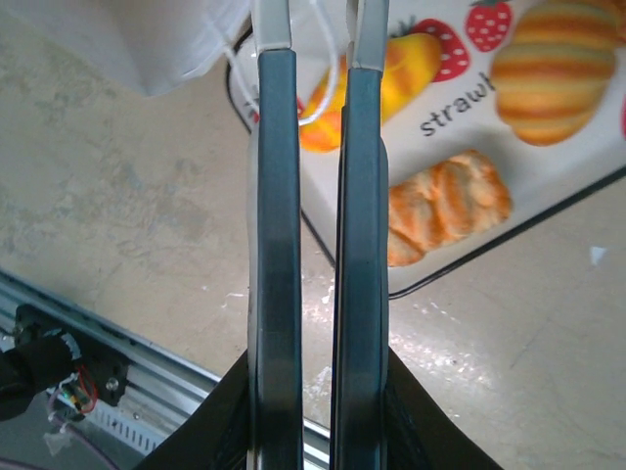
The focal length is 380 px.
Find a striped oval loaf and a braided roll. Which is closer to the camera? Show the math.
Striped oval loaf: at (558, 69), depth ≈ 22.3 cm
Braided roll: at (445, 215), depth ≈ 26.4 cm
Compare the depths: 22.3 < 26.4
Closer to the camera: striped oval loaf
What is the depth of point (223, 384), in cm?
7.8
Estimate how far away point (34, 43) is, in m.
0.459
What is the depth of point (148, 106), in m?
0.407
